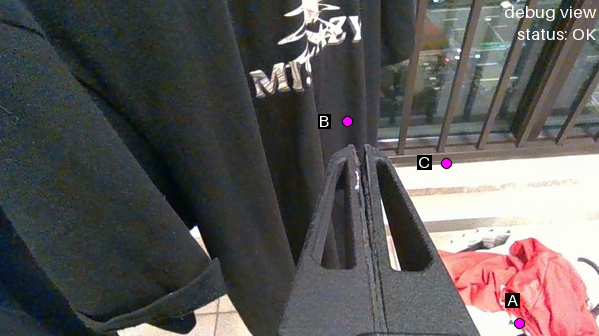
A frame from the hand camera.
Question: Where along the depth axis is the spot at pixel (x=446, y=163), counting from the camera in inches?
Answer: Its depth is about 46.0 inches.

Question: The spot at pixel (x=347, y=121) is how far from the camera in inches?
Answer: Roughly 17.5 inches.

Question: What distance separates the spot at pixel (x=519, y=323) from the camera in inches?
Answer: I'd estimate 29.7 inches.

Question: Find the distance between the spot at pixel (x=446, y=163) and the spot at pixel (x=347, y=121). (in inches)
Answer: I get 32.7 inches.

